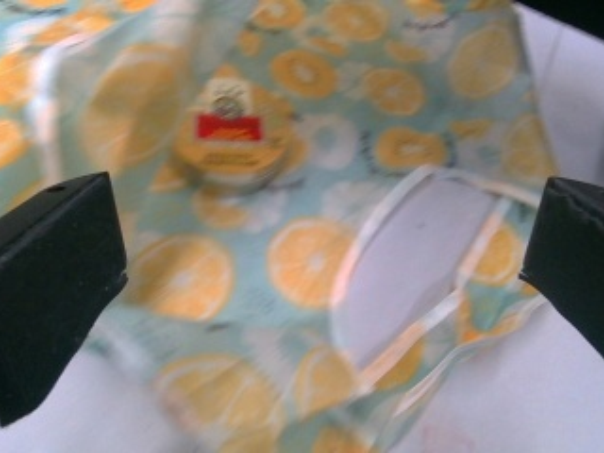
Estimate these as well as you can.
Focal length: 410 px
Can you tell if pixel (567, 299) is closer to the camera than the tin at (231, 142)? Yes
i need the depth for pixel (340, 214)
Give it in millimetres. 235 millimetres, roughly.
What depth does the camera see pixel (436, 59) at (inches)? Maybe 12.1 inches.
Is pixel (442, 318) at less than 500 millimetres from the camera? Yes
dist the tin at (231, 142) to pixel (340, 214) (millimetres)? That's roughly 73 millimetres.
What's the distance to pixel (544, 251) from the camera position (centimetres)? The camera is 8.4 centimetres from pixel (544, 251).
